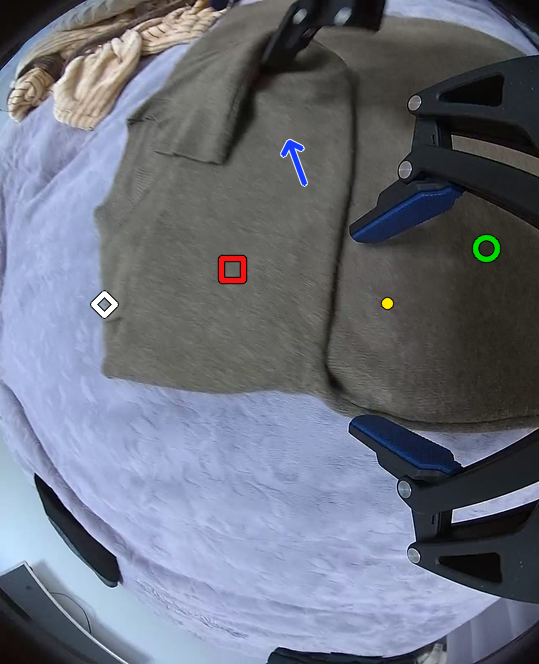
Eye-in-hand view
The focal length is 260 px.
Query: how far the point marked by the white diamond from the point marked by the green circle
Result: About 27.9 centimeters.
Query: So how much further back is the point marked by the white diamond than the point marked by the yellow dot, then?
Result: About 6.5 centimeters.
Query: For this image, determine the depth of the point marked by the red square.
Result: About 14.2 centimeters.
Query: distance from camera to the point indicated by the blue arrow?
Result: About 12.7 centimeters.
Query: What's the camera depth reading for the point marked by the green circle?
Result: About 10.1 centimeters.
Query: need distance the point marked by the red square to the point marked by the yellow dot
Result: About 8.6 centimeters.
